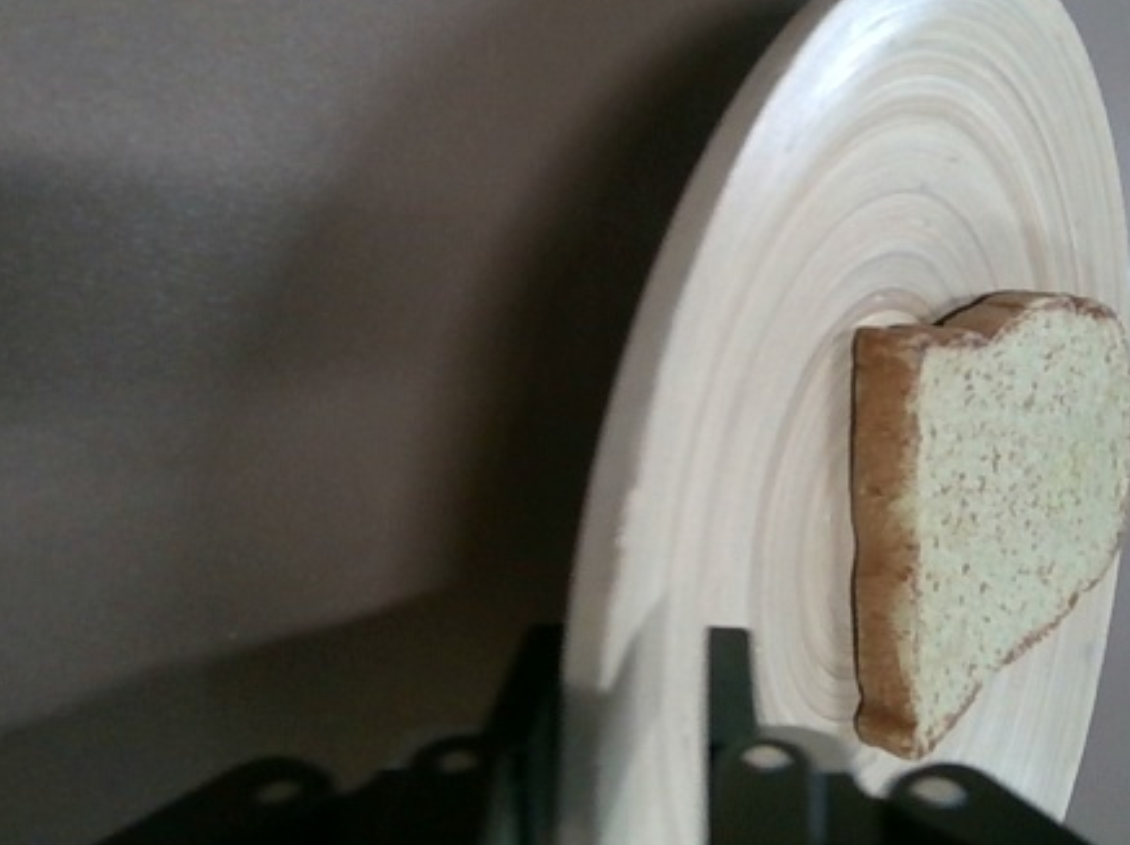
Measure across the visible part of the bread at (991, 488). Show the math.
Actual size ~ 11.4 cm
Edge pixels: (991, 295), (991, 680)
Size in pixels = 680 - 295 = 385 px
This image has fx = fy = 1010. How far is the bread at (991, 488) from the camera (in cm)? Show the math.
Distance = focal length * actual size / size in pixels = 1010 * 11.4 / 385 = 29.9 cm
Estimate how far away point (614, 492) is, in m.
0.138
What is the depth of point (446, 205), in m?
0.174
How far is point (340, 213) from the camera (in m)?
0.158
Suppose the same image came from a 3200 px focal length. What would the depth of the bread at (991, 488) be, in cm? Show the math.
Distance = focal length * actual size / size in pixels = 3200 * 11.4 / 385 = 94.8 cm
